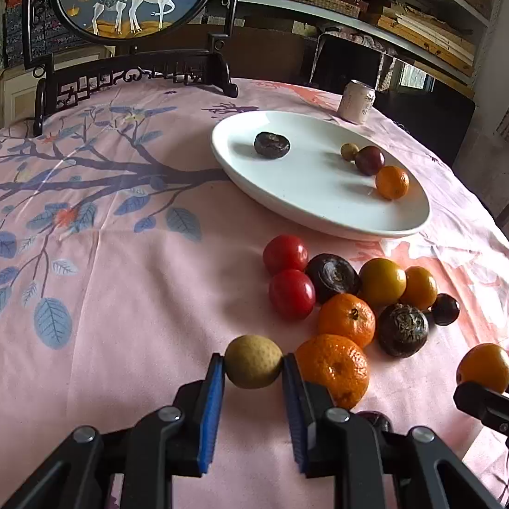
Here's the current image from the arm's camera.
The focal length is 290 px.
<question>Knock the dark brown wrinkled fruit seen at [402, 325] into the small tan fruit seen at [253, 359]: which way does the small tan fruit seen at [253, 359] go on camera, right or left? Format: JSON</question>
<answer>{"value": "left"}</answer>
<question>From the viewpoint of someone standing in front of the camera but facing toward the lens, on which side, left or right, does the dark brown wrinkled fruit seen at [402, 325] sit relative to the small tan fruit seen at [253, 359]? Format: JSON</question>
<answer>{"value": "left"}</answer>
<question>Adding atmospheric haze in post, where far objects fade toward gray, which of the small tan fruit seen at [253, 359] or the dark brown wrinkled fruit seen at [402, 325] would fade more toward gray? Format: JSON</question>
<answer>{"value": "the dark brown wrinkled fruit"}</answer>
